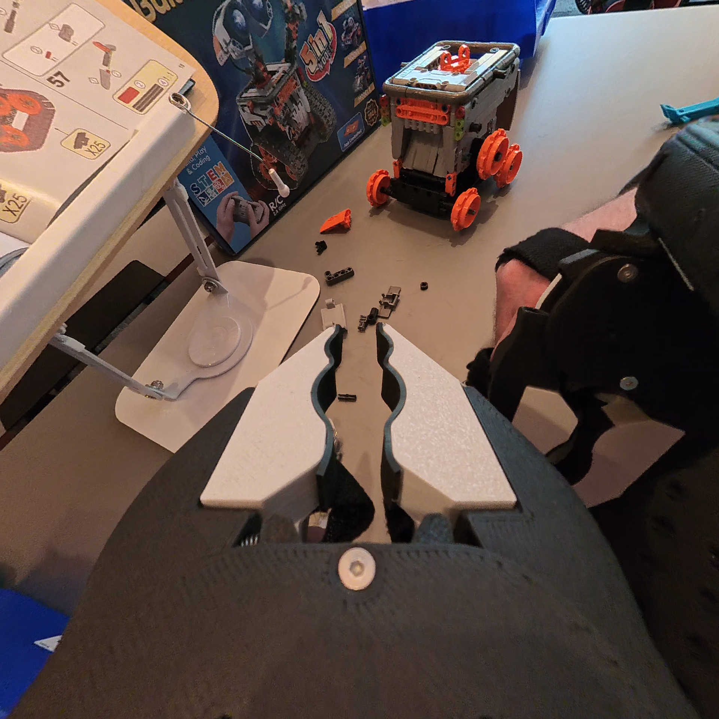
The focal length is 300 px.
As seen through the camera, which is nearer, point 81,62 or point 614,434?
point 614,434

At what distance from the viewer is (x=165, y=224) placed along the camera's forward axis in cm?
48.7

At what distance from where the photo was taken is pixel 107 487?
286mm

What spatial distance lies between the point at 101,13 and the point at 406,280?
293mm

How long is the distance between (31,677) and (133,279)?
42.6 cm

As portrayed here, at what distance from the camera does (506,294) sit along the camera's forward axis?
154 mm

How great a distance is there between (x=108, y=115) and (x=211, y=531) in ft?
0.857

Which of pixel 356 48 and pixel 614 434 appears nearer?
pixel 614 434

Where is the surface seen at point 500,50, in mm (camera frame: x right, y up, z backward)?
(122, 268, -262)

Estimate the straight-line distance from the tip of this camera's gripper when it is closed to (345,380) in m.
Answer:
0.131

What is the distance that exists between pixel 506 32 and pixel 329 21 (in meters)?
0.229

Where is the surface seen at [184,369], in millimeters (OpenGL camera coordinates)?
(-188, -11, -323)

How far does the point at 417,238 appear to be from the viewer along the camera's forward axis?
0.338 metres

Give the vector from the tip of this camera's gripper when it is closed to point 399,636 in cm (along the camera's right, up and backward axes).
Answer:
(0.5, -5.4, 10.9)

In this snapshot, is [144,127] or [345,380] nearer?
[144,127]

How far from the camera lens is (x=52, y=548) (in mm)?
270

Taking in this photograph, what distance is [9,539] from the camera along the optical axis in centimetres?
28.5

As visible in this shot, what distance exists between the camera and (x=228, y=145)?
0.333 m

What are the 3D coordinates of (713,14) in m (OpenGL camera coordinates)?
(0.461, 0.450, -0.393)

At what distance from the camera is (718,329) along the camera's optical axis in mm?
103

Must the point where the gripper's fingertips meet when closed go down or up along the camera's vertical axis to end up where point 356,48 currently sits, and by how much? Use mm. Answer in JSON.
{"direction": "up", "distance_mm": 381}

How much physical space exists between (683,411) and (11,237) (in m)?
0.309

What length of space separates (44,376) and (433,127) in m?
0.534

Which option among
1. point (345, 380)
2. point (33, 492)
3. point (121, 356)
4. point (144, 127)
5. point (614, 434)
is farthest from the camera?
point (121, 356)

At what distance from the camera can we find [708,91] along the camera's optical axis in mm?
332

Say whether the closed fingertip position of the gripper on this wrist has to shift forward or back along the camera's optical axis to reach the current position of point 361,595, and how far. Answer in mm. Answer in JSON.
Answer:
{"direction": "back", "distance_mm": 105}

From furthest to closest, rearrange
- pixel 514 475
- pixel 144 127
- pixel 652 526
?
pixel 144 127
pixel 652 526
pixel 514 475
